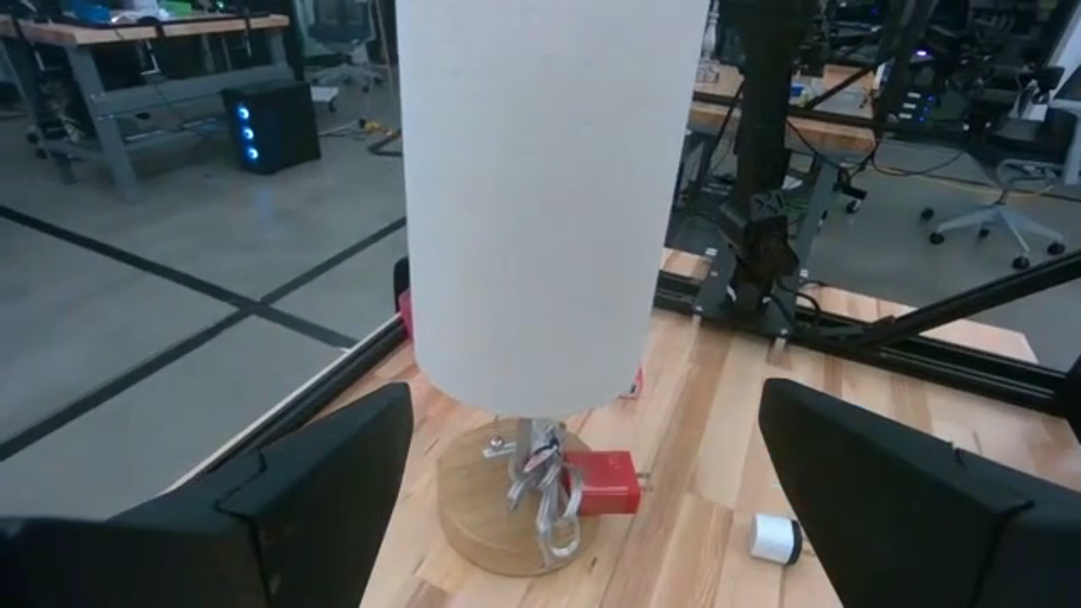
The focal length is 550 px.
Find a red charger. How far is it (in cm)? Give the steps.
Position in the image: (610, 478)
Edge pixels: (602, 451), (602, 514)
Apparent size = 514 - 451 = 63 px
True size ~ 4.9 cm
Distance = focal length * true size / apparent size = 550 * 4.9 / 63 = 42.8 cm
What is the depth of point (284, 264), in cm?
259.3
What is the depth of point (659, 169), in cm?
27.8
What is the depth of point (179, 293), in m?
2.327
